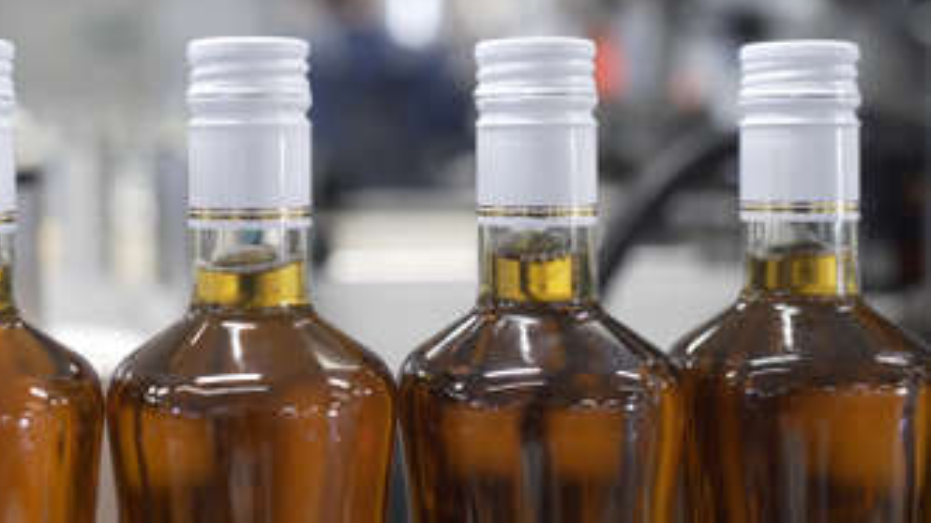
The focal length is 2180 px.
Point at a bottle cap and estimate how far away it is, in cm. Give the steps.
Location: (248, 130)
Opposite edges: (248, 37), (251, 220)
Size in the image = sqrt((251 - 248)^2 + (220 - 37)^2) = 183 px
True size: about 4.6 cm
Distance from the camera = focal length * true size / size in the image = 2180 * 4.6 / 183 = 54.8 cm
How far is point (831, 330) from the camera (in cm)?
56.4
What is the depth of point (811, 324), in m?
0.565
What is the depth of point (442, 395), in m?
0.552
